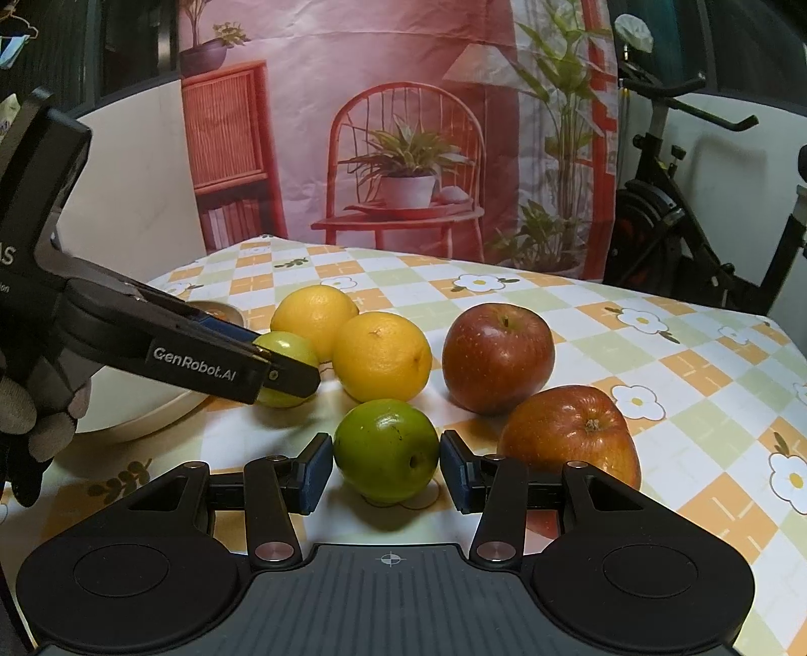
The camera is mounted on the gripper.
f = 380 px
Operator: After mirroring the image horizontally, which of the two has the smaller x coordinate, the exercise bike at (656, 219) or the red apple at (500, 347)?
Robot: The exercise bike
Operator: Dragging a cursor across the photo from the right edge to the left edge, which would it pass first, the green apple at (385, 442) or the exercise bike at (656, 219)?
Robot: The exercise bike
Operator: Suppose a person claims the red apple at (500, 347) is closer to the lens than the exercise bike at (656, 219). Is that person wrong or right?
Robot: Right
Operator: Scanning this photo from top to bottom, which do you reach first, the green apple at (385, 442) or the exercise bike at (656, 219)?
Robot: The exercise bike
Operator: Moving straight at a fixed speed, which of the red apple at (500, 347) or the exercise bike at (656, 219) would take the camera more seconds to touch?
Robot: The exercise bike
